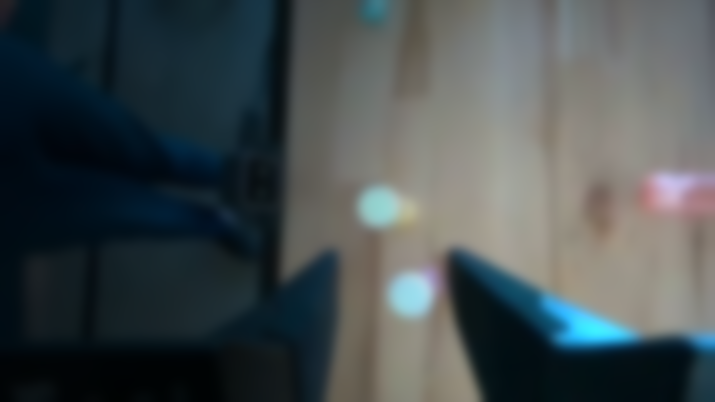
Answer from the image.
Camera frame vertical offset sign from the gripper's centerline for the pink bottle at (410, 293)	down
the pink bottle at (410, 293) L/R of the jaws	right
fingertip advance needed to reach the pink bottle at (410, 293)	9 centimeters
